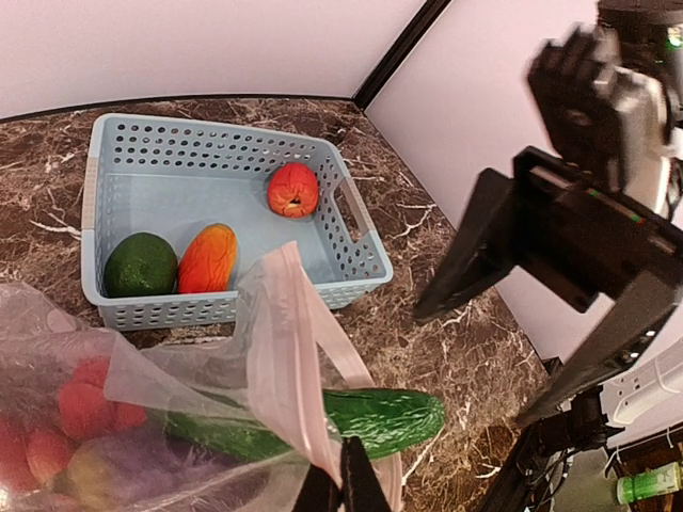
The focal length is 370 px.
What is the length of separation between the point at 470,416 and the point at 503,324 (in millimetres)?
215

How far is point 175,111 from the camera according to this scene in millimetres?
468

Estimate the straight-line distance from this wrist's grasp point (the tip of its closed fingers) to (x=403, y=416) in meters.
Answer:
0.100

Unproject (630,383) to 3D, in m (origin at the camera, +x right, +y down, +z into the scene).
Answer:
(0.386, 0.163, 0.345)

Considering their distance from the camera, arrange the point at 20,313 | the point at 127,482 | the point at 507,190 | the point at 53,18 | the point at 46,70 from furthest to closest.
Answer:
1. the point at 46,70
2. the point at 53,18
3. the point at 20,313
4. the point at 127,482
5. the point at 507,190

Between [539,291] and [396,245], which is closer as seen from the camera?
[396,245]

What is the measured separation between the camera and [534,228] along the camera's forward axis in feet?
0.567

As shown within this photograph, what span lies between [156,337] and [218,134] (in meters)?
0.227

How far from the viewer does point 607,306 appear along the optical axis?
55.9 cm

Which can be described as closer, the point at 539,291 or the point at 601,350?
the point at 601,350

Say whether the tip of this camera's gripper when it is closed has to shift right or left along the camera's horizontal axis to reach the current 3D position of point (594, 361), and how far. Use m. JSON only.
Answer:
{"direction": "right", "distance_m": 0.091}

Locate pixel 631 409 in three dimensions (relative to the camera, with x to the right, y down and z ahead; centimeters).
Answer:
(38.5, 19.6, 33.3)

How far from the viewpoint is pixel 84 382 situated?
0.232m

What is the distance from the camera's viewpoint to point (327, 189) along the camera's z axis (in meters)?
0.462

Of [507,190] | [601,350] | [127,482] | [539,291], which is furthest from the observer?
[539,291]

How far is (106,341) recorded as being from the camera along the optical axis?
0.260 meters

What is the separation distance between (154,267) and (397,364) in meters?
0.301

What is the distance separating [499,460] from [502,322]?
252 millimetres

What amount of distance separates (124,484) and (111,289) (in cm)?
15.5

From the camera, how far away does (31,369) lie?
0.220m

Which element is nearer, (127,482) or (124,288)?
(127,482)

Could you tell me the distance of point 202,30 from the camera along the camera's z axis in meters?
0.436

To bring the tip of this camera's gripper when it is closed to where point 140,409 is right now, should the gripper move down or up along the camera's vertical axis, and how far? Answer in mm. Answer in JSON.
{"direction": "down", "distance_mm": 62}

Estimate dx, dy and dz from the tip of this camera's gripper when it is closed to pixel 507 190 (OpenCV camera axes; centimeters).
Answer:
(7.7, -8.4, 5.8)

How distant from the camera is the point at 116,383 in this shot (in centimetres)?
23.7

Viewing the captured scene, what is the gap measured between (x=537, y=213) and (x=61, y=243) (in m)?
0.395

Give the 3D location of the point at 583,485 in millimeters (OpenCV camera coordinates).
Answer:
(470, 428, 479)
